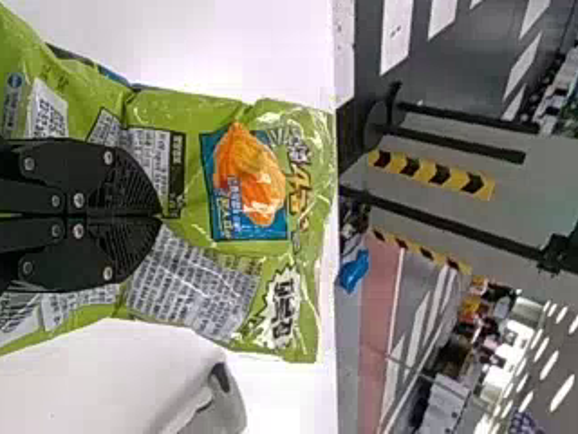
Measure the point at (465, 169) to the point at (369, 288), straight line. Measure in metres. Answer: around 1.709 metres
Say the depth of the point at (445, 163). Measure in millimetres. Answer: around 2442 millimetres
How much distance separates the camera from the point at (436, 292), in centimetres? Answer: around 705.5 centimetres
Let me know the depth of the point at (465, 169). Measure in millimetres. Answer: around 2387 millimetres
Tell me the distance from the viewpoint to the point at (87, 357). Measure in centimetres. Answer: around 38.6 centimetres
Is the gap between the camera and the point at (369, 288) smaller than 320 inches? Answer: yes
